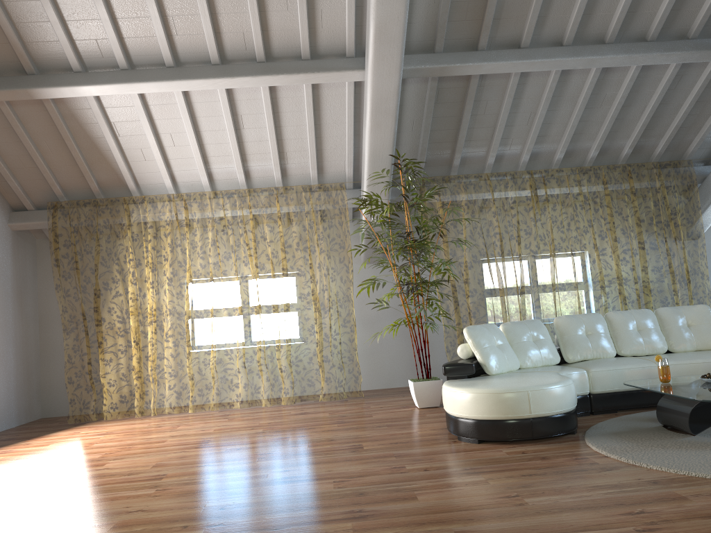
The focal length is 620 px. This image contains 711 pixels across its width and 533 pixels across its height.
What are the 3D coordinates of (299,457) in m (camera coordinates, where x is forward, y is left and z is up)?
(4.20, 0.38, -1.30)

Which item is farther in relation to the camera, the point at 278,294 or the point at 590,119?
the point at 278,294

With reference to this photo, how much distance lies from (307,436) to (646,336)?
3.08m

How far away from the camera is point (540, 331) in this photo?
17.7 feet

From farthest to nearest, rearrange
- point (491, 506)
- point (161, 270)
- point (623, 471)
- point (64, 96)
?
point (161, 270)
point (64, 96)
point (623, 471)
point (491, 506)

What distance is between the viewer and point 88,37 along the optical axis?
555 centimetres

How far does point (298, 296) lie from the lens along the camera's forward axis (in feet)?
47.3

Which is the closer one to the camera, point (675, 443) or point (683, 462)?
point (683, 462)

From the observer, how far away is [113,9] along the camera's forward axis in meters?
5.33

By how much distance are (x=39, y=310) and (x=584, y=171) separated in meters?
9.84

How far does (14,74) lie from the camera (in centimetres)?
581

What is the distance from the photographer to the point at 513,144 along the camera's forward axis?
7306mm

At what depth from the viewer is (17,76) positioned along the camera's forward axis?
5.72 m

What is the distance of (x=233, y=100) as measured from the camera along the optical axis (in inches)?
249

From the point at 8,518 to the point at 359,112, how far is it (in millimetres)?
4887

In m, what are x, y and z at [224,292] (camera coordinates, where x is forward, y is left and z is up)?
(15.03, 3.20, -0.64)

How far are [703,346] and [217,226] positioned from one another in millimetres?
11878

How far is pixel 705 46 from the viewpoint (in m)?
6.06

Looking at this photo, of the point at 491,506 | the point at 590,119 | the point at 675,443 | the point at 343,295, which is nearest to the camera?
the point at 491,506

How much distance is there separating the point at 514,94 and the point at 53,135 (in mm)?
4926

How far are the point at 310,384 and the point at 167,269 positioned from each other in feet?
14.2

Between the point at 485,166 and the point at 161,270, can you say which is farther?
the point at 161,270

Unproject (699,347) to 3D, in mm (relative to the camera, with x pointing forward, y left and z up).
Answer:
(5427, -3033, -713)
